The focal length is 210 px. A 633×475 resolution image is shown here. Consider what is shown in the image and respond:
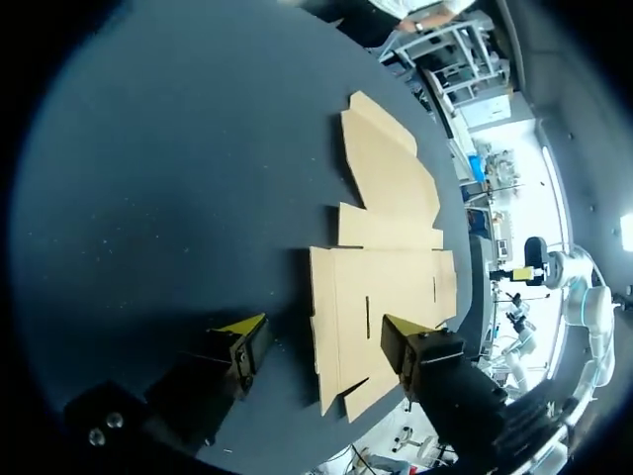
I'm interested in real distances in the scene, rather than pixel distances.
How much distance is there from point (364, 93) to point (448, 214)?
34.9 centimetres

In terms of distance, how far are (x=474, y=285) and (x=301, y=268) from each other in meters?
1.176

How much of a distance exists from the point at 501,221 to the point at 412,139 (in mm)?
4345

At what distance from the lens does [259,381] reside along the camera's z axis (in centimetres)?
11.7

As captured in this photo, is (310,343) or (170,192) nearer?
(170,192)

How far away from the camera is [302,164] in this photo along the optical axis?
16.3 centimetres

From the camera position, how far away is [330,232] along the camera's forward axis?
0.578 feet

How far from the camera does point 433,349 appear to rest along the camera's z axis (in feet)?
0.208

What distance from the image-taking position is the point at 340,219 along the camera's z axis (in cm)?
17.8

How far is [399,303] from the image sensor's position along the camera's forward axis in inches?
9.37

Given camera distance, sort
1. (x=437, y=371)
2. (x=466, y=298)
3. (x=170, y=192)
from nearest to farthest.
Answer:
(x=437, y=371)
(x=170, y=192)
(x=466, y=298)

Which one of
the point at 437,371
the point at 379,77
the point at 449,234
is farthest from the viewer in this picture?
the point at 449,234

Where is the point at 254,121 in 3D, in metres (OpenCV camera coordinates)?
(-0.056, -0.097, 0.136)

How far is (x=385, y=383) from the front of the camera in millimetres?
205

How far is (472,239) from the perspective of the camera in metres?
0.952

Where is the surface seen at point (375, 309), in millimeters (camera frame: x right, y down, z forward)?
(52, 67, 206)

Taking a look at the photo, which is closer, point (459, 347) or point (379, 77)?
point (459, 347)

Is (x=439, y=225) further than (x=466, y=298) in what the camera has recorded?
No

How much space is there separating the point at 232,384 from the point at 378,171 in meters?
0.249

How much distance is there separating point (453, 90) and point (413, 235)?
3590 mm

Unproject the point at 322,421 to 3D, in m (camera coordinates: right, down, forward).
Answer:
(-0.003, 0.165, 0.143)

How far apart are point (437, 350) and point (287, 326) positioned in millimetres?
104

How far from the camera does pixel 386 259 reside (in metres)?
0.228
